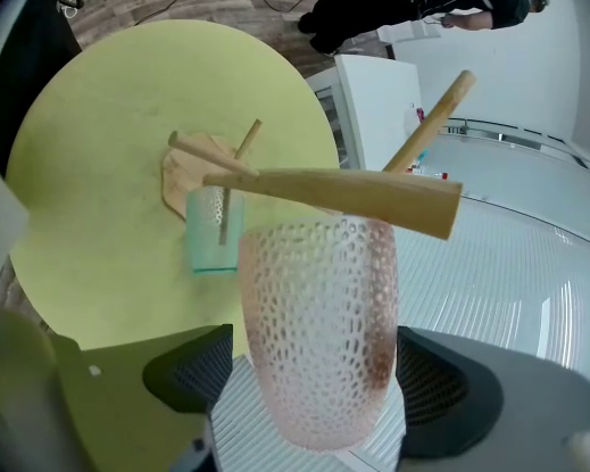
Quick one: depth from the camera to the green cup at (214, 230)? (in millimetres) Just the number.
190

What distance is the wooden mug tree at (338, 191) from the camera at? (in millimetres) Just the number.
74

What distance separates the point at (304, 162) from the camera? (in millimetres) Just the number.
418

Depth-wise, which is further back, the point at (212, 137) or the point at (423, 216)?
point at (212, 137)

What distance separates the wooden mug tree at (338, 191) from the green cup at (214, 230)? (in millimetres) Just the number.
162

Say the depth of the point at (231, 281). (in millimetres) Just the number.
401

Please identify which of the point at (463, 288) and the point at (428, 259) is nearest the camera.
point at (463, 288)

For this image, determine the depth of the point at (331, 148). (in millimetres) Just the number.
458

